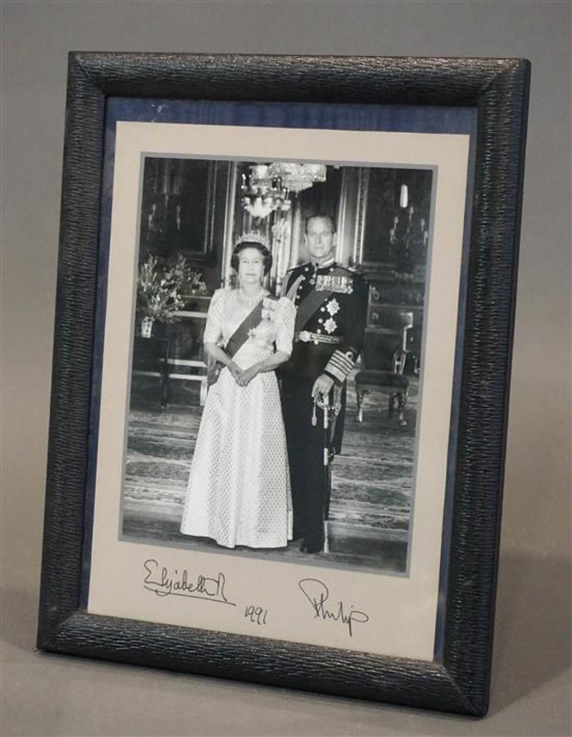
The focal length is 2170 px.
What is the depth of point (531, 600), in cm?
133.9
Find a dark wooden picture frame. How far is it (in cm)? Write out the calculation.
Position in the image: (476, 371)
Edge pixels: (290, 685), (308, 57)
Apparent size = sqrt((308 - 290)^2 + (685 - 57)^2) = 628 px
True size: about 33.9 cm
Depth = focal length * true size / apparent size = 2170 * 33.9 / 628 = 117.1 cm
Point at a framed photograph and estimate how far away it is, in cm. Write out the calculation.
Position in the image: (286, 371)
Edge pixels: (272, 680), (294, 56)
Apparent size = sqrt((294 - 272)^2 + (680 - 56)^2) = 624 px
True size: about 34.1 cm
Depth = focal length * true size / apparent size = 2170 * 34.1 / 624 = 118.6 cm
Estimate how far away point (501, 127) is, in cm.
114.7
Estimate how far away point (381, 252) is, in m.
1.169
